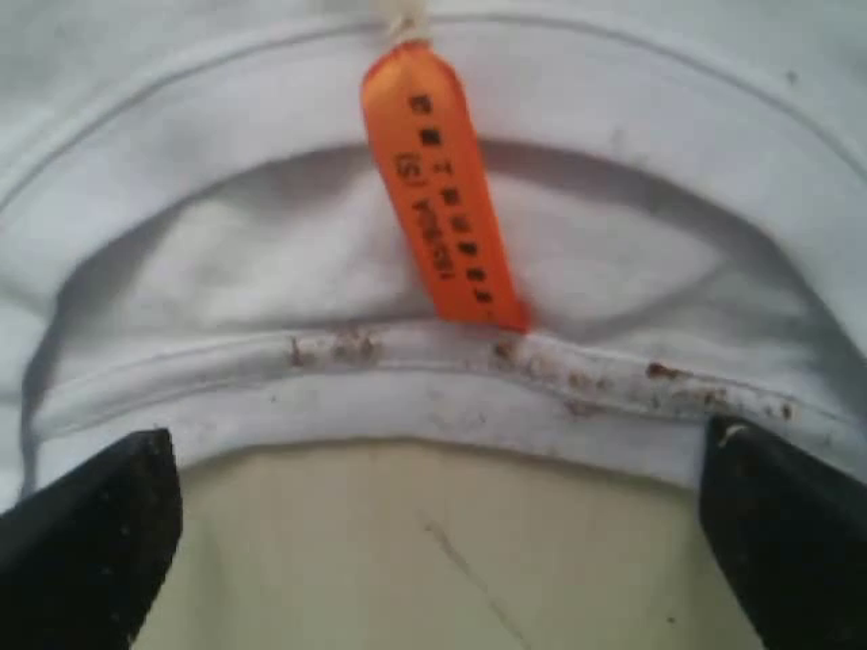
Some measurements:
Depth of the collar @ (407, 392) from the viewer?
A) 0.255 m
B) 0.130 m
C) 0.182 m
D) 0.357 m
B)
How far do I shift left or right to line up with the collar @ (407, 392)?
Left: 0.006 m.
